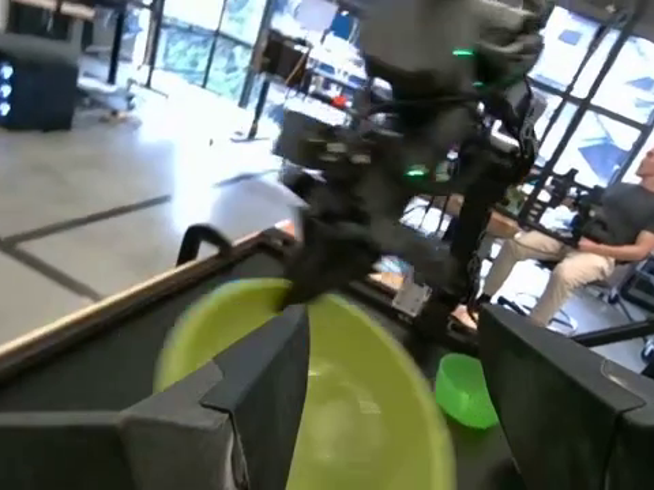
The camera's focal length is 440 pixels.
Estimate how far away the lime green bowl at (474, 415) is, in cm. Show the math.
Physical size ≈ 11.7 cm
Edges: (450, 355), (473, 427)
Apparent size = sqrt((473 - 450)^2 + (427 - 355)^2) = 76 px
Distance from the camera = focal length * physical size / apparent size = 440 * 11.7 / 76 = 67.7 cm
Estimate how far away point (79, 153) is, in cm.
349.1
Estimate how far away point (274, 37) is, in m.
4.72
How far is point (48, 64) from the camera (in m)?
3.41
